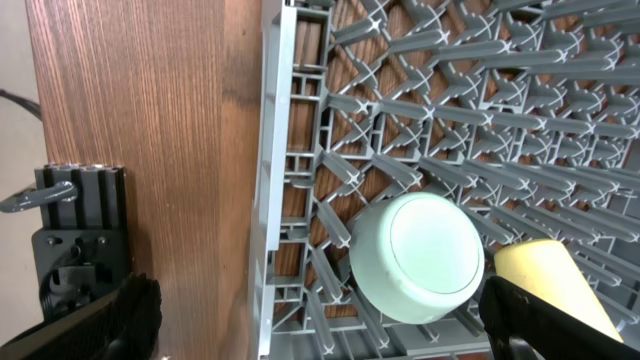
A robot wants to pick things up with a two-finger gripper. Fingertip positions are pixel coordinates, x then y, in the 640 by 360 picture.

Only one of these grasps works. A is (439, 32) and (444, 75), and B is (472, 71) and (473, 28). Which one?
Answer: B

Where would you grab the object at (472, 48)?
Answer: [[473, 30], [473, 69]]

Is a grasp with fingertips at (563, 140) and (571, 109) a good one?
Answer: Yes

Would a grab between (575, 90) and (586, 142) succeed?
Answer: No

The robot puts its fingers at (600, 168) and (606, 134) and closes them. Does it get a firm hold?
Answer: No

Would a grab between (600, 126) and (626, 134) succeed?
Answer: No

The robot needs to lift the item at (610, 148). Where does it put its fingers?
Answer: [[585, 149], [620, 156]]

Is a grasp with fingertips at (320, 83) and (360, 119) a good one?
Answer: No

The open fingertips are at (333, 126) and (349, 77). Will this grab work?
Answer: Yes

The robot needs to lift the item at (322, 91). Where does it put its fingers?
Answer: [[328, 133], [357, 70]]

